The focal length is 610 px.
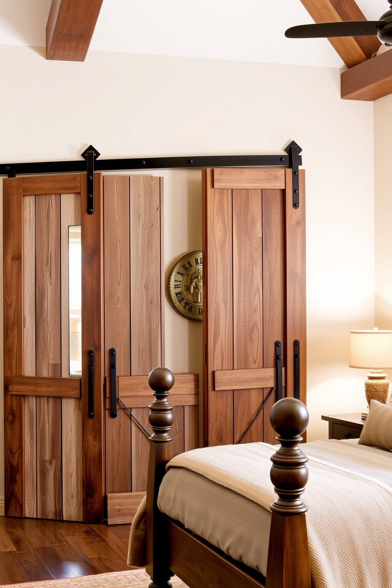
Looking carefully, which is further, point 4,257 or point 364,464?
point 4,257

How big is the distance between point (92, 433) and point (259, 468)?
1934 mm

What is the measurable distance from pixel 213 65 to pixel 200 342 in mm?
1967

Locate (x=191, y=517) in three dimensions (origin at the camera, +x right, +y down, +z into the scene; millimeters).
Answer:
(-16, 859, 2334)

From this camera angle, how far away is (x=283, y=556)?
5.54 ft

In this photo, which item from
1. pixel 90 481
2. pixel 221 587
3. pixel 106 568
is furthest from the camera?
pixel 90 481

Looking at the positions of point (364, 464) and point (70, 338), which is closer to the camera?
point (364, 464)

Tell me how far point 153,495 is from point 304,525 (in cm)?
111

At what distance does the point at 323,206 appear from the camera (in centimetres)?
449

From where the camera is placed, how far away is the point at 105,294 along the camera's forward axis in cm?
405

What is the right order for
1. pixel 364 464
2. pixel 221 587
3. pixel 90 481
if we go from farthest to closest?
pixel 90 481
pixel 364 464
pixel 221 587

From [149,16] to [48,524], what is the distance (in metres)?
3.40

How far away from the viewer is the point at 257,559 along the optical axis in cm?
190

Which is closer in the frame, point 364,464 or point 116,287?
point 364,464

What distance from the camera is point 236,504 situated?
82.3 inches

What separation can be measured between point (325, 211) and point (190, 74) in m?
1.38

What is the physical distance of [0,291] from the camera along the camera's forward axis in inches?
164

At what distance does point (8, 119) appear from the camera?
409 cm

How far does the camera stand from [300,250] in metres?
4.25

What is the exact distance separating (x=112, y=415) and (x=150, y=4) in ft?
8.95

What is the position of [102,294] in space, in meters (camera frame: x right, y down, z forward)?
(-0.62, 0.00, 4.01)

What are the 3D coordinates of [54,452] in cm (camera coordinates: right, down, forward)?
(-93, 105, 402)

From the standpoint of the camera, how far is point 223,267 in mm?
4098
